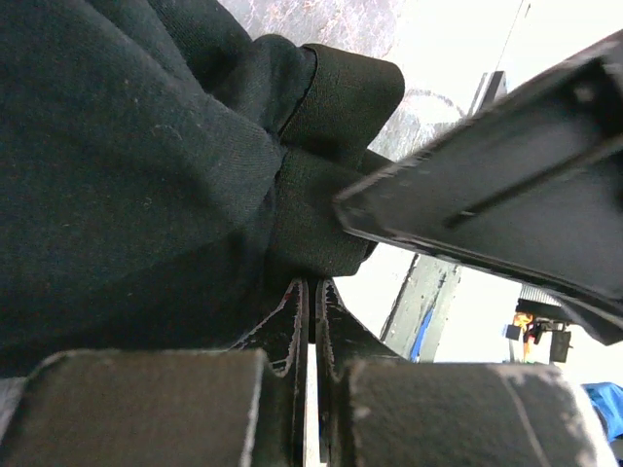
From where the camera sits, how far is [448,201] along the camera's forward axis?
110 mm

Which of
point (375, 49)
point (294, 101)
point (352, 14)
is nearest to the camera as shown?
point (294, 101)

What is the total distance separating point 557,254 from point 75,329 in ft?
0.409

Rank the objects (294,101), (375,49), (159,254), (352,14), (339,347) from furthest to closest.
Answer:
(375,49) > (352,14) > (294,101) > (159,254) > (339,347)

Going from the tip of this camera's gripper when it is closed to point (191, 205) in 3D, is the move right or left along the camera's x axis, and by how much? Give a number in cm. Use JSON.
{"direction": "left", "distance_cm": 3.2}

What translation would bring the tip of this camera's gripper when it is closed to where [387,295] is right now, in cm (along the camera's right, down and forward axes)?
(4.9, 2.2, 10.7)

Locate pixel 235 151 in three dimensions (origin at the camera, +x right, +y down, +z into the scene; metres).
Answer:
(-0.023, -0.023, 0.106)

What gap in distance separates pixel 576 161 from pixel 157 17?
0.114 m

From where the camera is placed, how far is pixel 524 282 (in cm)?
10.5

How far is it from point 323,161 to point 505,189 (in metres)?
0.060

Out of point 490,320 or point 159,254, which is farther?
point 490,320

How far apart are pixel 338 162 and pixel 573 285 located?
0.083 meters

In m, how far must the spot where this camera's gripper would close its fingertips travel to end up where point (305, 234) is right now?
0.025

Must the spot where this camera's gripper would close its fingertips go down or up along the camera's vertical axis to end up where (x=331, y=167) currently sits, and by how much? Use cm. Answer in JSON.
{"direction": "up", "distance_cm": 4.2}

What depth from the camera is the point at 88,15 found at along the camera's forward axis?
0.238 ft

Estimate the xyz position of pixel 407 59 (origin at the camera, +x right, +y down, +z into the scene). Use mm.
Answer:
(57, -110, 237)

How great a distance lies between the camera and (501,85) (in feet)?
1.385

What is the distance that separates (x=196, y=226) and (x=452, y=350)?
0.370 m

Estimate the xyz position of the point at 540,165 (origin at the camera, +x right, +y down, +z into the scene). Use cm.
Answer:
(6.0, -1.8, 10.1)

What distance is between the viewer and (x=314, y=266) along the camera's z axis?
0.440 ft

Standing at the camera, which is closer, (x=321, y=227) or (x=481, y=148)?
(x=481, y=148)

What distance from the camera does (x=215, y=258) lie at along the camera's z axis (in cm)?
11.6

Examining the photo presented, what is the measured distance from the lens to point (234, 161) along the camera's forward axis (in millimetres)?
106

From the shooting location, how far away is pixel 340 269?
0.138 m

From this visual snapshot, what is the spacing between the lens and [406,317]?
0.950 feet

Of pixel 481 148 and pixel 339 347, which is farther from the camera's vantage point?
pixel 481 148

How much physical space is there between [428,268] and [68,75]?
28.5 centimetres
